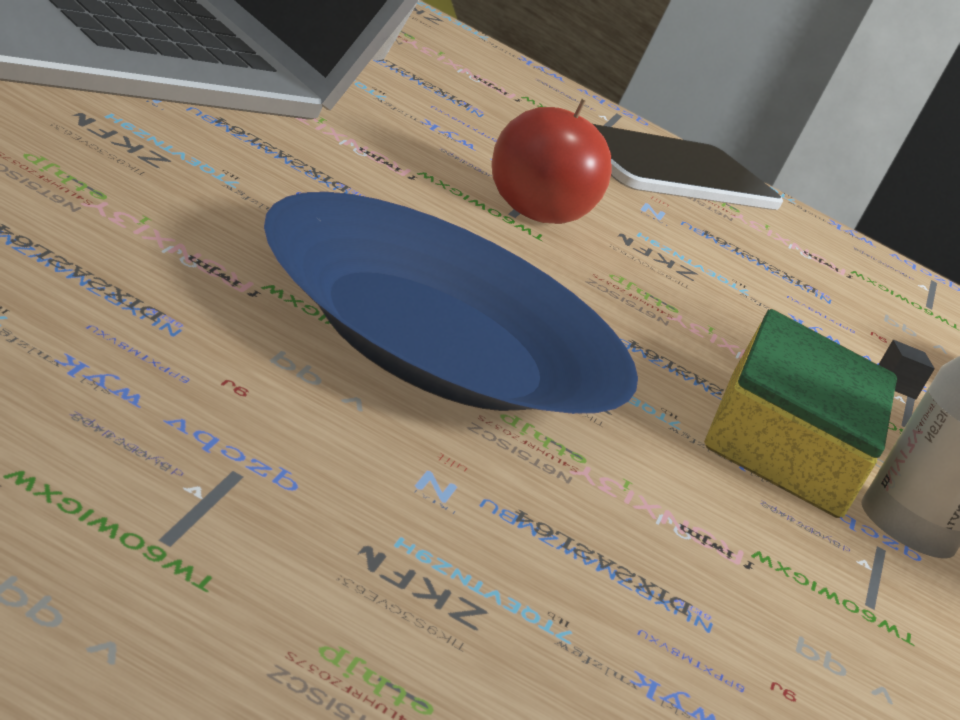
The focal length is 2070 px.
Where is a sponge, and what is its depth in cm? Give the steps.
Pixel: (804, 414)
Edge pixels: (732, 374), (881, 454)
Apparent span = √((881 - 732)² + (454 - 374)²) = 169 px
True span ≈ 7.2 cm
Depth = focal length × true span / apparent span = 2070 × 7.2 / 169 = 88.2 cm
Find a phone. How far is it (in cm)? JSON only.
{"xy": [683, 169], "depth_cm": 123.1}
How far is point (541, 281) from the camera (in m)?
0.921
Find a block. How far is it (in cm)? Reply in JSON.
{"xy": [907, 368], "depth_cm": 106.3}
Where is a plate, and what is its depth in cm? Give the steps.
Pixel: (448, 307)
Edge pixels: (265, 220), (628, 401)
Apparent span = √((628 - 265)² + (401 - 220)²) = 406 px
True span ≈ 16.4 cm
Depth = focal length × true span / apparent span = 2070 × 16.4 / 406 = 83.6 cm
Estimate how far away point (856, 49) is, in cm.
231.1
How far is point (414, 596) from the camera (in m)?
0.672
